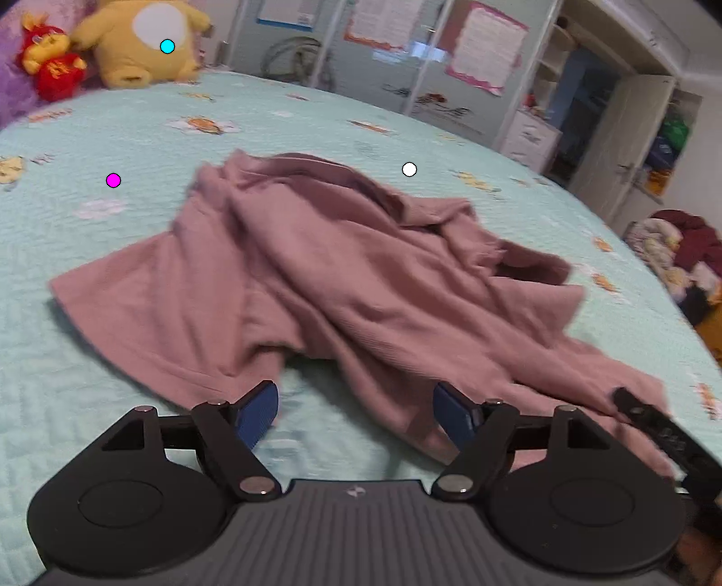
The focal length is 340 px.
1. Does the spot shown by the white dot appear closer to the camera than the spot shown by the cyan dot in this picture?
Yes.
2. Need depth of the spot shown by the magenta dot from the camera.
Approx. 27.9 cm.
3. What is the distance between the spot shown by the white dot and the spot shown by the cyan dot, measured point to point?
Approx. 92.2 cm.
